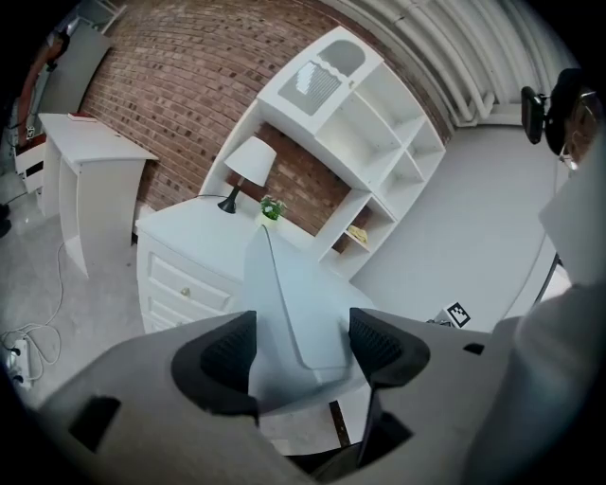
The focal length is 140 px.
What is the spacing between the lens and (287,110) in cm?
45.8

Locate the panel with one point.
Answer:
(288, 293)

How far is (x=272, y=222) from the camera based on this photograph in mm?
727

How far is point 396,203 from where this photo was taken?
0.843m

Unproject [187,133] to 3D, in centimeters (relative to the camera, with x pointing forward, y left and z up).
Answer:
(61.8, 71.4, 67.5)

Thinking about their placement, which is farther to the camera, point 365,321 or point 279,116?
point 279,116

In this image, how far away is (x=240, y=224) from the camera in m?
0.630

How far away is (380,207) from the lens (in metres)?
0.780

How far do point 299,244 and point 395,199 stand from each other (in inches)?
28.67

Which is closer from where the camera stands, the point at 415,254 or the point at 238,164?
the point at 238,164

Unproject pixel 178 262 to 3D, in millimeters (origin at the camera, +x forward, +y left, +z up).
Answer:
(311, 332, -58)

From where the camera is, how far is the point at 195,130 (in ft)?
2.049

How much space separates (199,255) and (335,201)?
88.9 centimetres

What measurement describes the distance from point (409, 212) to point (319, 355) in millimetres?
1407

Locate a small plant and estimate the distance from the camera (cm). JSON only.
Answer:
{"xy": [273, 206], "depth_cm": 69.9}

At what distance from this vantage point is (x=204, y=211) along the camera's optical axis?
0.510m

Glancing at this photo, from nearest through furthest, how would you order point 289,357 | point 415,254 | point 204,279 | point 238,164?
point 289,357, point 204,279, point 238,164, point 415,254

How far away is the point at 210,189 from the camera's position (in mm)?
616

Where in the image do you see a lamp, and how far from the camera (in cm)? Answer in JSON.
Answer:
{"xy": [247, 163], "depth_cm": 52.3}

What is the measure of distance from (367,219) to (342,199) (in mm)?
248
